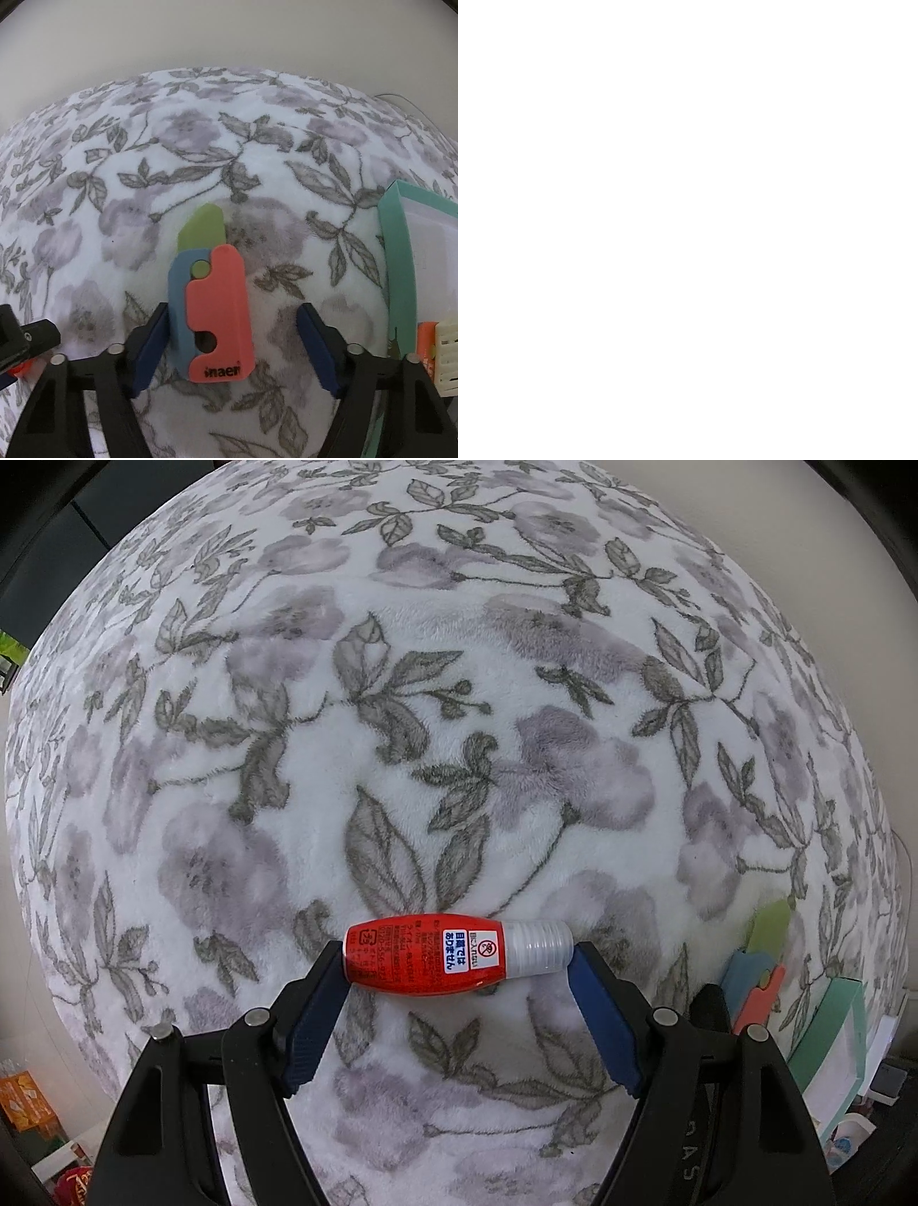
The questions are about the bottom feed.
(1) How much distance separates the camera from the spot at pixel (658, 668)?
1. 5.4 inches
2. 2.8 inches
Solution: 1. 5.4 inches
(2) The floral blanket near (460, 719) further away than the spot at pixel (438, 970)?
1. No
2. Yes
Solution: 2. Yes
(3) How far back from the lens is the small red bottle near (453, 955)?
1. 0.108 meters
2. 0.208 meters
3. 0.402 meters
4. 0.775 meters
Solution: 1. 0.108 meters
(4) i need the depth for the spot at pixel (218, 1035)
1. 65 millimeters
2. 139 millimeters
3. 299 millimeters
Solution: 1. 65 millimeters
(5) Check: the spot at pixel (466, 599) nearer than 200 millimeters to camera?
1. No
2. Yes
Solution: 2. Yes
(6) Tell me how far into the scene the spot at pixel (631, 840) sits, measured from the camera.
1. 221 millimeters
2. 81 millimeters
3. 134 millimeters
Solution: 3. 134 millimeters
